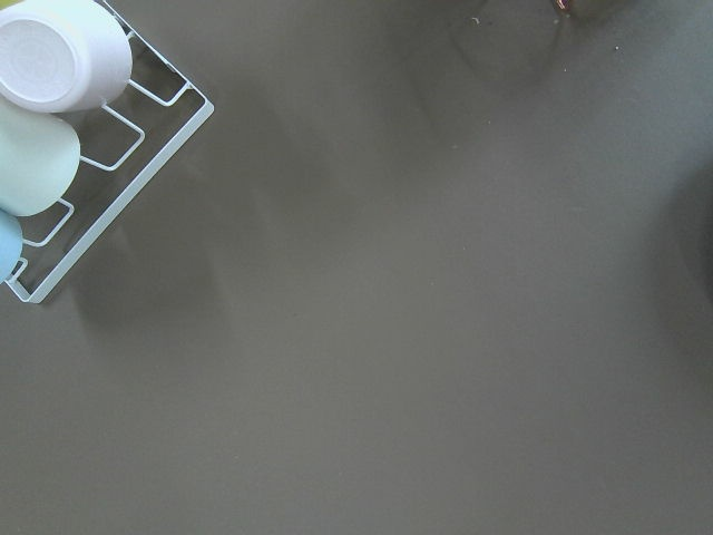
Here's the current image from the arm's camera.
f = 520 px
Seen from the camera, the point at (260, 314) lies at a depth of 40.9 cm.
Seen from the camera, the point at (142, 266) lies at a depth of 43.2 cm.
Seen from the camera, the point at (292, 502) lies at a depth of 38.4 cm.
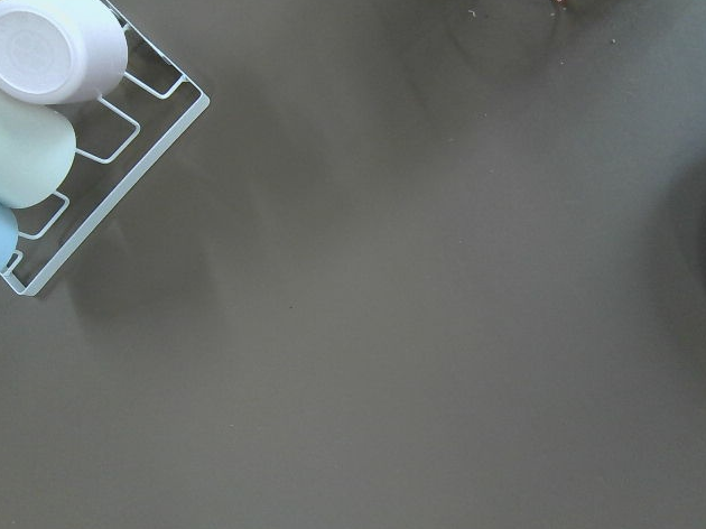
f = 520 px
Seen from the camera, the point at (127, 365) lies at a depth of 42.1 cm.
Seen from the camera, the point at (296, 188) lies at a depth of 41.8 cm.
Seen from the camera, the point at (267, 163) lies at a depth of 42.6 cm.
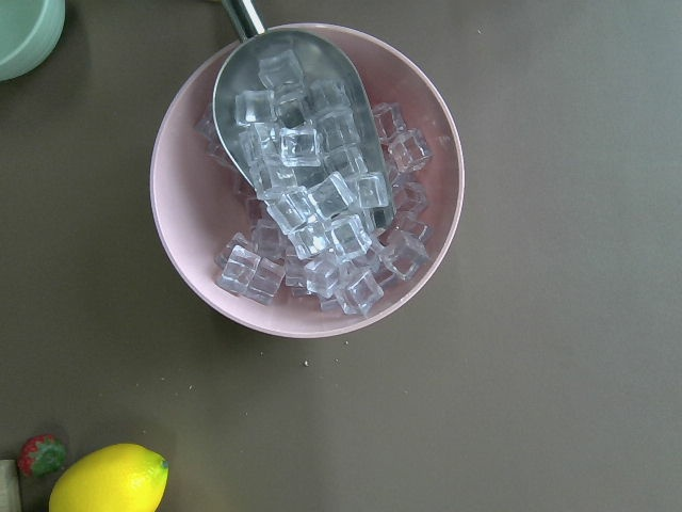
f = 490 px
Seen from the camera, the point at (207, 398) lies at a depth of 40.5 cm.
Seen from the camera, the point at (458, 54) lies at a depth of 40.1 cm.
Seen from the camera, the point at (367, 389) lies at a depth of 39.7 cm.
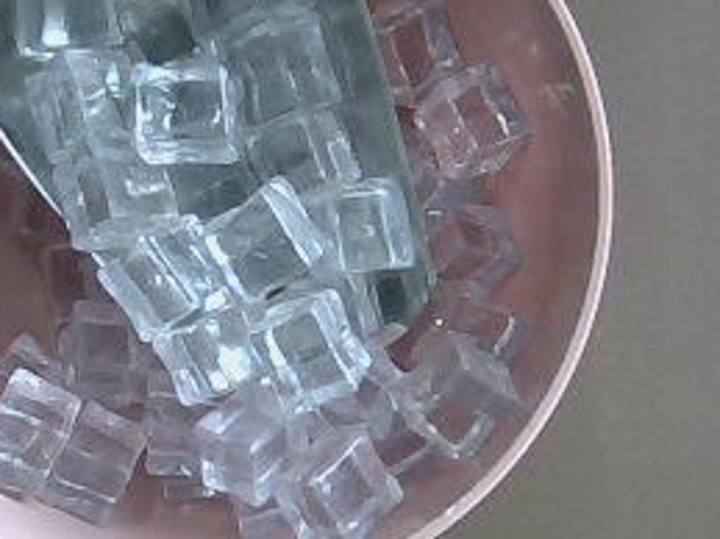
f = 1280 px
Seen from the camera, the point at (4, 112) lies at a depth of 32.0 cm.
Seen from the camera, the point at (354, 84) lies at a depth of 31.8 cm.
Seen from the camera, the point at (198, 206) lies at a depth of 31.7 cm.
